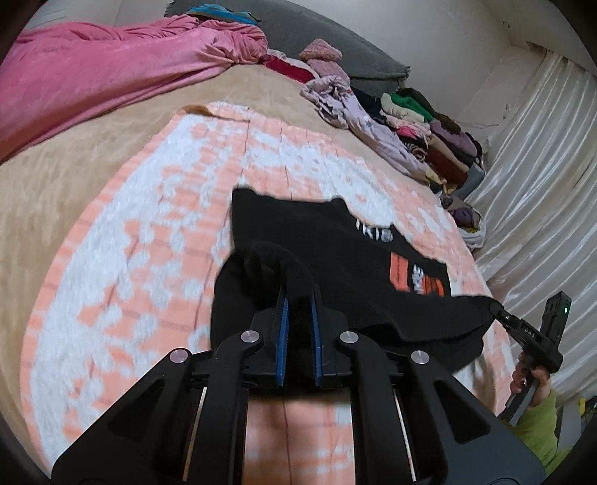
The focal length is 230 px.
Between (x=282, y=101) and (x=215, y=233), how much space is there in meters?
0.69

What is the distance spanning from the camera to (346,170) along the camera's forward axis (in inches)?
19.78

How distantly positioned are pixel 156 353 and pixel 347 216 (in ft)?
0.98

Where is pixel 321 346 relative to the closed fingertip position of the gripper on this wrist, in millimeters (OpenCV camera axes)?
(8, 1, -61)

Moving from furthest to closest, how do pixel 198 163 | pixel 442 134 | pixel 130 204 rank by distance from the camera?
pixel 442 134
pixel 198 163
pixel 130 204

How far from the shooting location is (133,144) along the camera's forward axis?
25.3cm

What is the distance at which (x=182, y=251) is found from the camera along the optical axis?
19.7 cm

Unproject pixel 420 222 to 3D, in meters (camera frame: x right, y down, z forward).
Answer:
(0.325, -0.039, 0.550)

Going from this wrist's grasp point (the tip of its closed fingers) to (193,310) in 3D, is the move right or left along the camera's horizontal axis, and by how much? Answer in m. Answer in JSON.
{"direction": "left", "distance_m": 0.086}

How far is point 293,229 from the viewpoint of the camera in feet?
0.82

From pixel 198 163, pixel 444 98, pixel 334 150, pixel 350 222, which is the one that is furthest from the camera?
pixel 444 98

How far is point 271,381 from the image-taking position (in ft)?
0.19

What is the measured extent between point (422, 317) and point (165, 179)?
1.166ft

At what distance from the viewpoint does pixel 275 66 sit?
122.7 cm

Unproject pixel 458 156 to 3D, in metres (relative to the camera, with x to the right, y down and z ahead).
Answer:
(1.344, -0.684, 1.507)

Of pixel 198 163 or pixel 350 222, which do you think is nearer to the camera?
pixel 198 163

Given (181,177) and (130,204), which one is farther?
(181,177)

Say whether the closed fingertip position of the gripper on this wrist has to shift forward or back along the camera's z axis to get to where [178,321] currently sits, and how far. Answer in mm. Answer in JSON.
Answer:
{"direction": "forward", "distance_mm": 26}

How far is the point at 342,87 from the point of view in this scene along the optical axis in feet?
2.95

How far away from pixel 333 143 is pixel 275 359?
0.61 meters

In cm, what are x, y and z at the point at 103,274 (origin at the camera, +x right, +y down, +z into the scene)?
(-16.7, 3.2, 14.2)

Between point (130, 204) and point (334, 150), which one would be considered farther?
point (334, 150)

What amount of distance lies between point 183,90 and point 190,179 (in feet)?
1.35

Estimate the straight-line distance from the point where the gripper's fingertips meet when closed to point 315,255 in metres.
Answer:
0.11

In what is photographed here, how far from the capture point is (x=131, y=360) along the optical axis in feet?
0.38

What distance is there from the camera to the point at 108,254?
0.505ft

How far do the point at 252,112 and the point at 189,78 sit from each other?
0.24 meters
